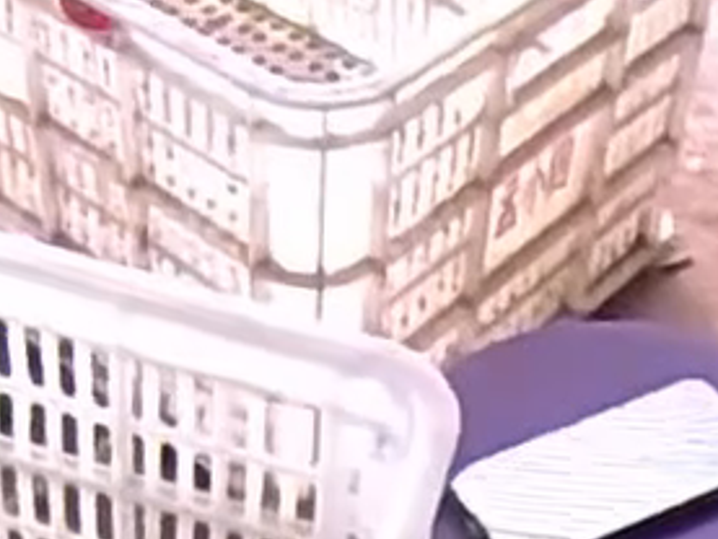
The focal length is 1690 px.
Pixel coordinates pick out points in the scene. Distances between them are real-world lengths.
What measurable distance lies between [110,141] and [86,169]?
0.139ft

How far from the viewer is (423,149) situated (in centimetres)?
88.5

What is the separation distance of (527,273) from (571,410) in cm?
19.5

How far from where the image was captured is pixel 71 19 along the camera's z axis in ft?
2.880

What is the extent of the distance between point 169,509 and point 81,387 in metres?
0.078

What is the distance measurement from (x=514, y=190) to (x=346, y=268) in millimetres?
151

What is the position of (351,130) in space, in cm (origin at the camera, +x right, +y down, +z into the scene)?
(-0.4, -6.7, 81.8)

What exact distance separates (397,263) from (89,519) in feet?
0.699

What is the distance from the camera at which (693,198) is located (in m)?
1.245

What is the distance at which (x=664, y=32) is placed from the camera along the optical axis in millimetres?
1040

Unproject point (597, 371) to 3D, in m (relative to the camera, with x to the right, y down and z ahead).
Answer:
(0.125, 0.054, 0.895)

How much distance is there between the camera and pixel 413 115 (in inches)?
33.26

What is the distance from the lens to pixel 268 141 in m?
0.832

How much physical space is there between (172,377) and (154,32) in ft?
0.657

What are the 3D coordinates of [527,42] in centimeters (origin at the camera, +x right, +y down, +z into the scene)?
(8.9, -12.0, 89.4)

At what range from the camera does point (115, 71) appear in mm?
880

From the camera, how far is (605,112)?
102.1 cm

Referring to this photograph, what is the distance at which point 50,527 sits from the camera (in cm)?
82.2
